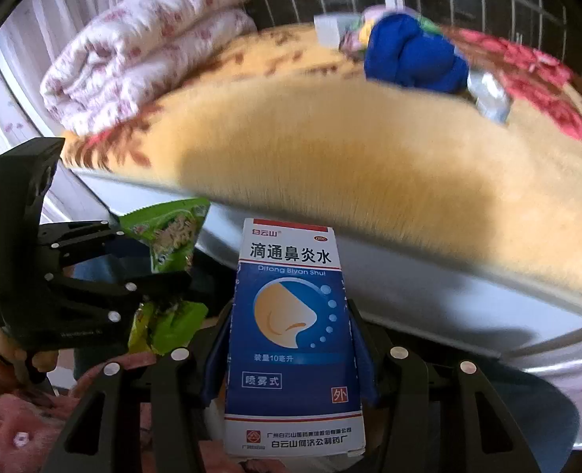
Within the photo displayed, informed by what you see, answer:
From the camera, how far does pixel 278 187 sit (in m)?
0.187

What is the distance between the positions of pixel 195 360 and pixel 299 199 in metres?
0.138

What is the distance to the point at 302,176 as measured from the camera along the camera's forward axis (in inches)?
6.80

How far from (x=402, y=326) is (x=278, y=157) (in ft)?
1.393

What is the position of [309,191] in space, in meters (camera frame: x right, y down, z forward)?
(0.014, -0.033, 0.175)

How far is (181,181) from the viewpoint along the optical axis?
0.239 m

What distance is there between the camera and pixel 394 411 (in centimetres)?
4.8

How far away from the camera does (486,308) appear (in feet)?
0.740

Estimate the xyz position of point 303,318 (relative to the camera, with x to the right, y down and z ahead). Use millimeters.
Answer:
(5, 33, 96)

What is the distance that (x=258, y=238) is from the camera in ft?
0.396

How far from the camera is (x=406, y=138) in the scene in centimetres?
14.2

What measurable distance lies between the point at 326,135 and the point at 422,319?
1.163ft

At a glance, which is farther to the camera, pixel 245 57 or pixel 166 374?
pixel 245 57

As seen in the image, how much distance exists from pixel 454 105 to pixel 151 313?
1.010ft

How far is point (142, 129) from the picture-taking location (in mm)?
278

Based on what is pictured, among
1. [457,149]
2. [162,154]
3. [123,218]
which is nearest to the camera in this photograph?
[457,149]

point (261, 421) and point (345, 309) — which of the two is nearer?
point (261, 421)

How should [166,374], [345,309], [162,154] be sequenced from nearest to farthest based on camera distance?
[166,374], [345,309], [162,154]

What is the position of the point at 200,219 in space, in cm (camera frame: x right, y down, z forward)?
(-7.2, -1.4, 18.4)

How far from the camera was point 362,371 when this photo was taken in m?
0.077

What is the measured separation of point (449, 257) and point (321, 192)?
0.102 meters

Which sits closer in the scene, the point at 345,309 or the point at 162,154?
the point at 345,309

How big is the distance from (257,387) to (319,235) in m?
0.082
